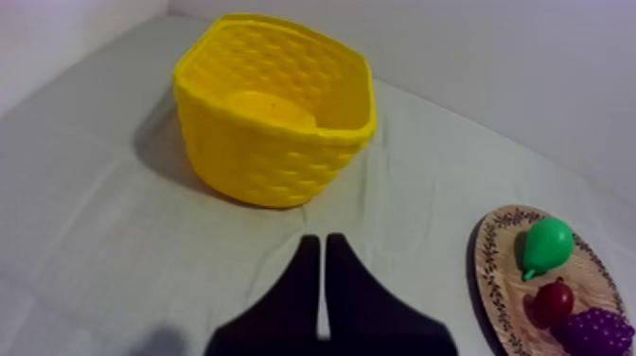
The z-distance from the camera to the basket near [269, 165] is 31 centimetres.
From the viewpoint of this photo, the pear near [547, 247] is 39 centimetres away.
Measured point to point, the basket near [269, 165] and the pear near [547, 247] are 35 centimetres apart.
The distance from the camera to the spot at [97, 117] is 39 centimetres.
